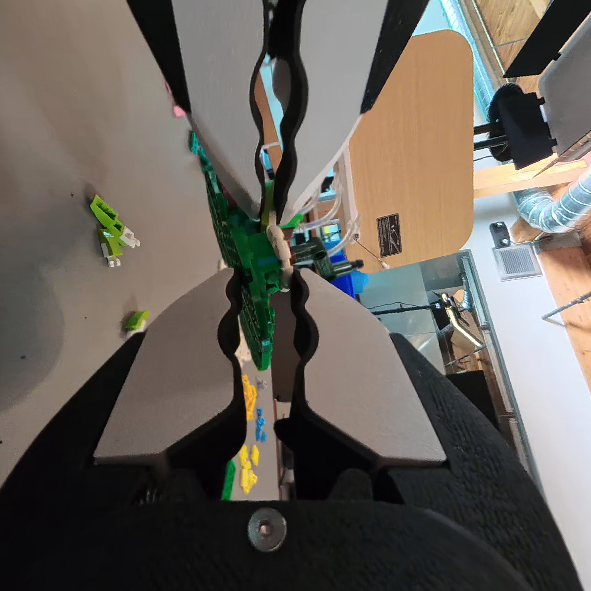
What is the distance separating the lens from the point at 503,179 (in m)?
2.892

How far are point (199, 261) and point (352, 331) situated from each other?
0.253m

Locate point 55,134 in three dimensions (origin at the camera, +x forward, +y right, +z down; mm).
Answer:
(159, -122, -81)

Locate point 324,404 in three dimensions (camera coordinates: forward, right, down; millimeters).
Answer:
(75, 6, 24)

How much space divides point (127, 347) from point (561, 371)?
4471mm

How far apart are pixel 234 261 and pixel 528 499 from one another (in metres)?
0.117

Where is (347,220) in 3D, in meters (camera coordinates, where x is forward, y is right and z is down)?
(0.553, 0.081, -0.123)

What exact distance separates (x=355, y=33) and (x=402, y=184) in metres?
0.498

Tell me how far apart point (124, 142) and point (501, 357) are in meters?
4.282

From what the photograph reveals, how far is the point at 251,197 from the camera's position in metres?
0.138

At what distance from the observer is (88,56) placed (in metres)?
0.193

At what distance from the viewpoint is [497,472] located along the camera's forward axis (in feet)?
0.211

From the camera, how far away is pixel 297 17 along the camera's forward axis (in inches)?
3.90

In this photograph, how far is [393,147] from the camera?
545 mm

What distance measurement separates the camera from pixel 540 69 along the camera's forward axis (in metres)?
0.762

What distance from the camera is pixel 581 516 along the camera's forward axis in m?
3.211

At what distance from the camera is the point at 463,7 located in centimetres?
445.7
